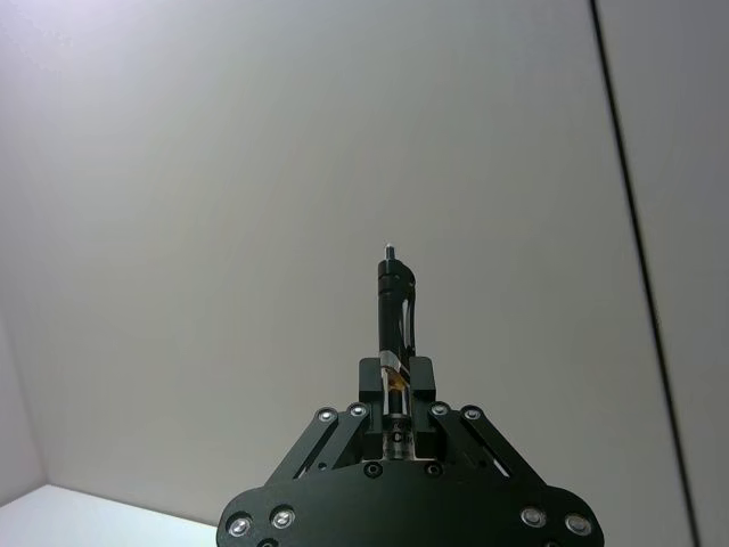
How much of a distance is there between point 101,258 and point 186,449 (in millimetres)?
272

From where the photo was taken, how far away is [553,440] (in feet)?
1.051

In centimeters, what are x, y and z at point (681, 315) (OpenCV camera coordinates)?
(19.0, 2.5, 26.8)

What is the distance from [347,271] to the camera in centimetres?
38.7

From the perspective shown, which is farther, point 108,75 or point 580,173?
point 108,75

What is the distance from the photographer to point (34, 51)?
1.925 ft

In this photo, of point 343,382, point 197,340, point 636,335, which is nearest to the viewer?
point 636,335

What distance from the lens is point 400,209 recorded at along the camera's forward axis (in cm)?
35.2

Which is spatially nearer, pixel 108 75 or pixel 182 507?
pixel 108 75

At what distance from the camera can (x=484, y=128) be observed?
308 millimetres

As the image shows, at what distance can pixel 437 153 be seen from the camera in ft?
1.076

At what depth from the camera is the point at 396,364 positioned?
165 millimetres

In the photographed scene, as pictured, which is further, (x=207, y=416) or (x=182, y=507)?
(x=182, y=507)

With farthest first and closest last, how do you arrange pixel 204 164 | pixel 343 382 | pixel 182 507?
pixel 182 507 → pixel 204 164 → pixel 343 382

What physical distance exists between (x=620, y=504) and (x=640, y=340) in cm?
11.8

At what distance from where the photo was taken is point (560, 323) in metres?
0.304

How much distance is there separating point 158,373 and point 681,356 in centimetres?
54.3

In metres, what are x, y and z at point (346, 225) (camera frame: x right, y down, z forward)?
(-0.017, -0.041, 0.380)

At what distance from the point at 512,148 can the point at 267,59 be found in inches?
9.15

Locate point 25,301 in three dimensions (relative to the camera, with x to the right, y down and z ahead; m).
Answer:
(-0.556, 0.045, 0.723)

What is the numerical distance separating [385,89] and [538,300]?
0.193 meters

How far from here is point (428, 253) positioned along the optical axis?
346 mm

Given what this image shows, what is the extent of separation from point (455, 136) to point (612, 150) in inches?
4.01
